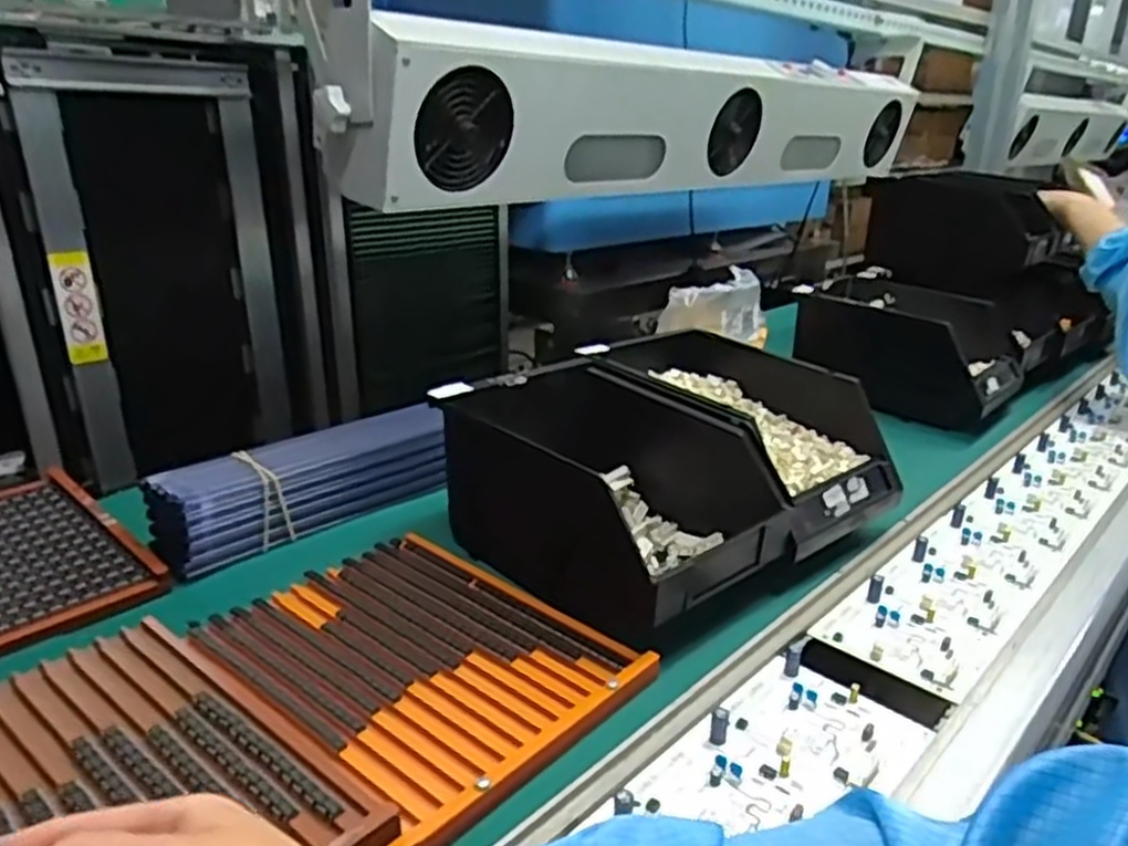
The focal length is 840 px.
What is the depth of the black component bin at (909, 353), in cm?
102.7
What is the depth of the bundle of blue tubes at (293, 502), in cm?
63.1
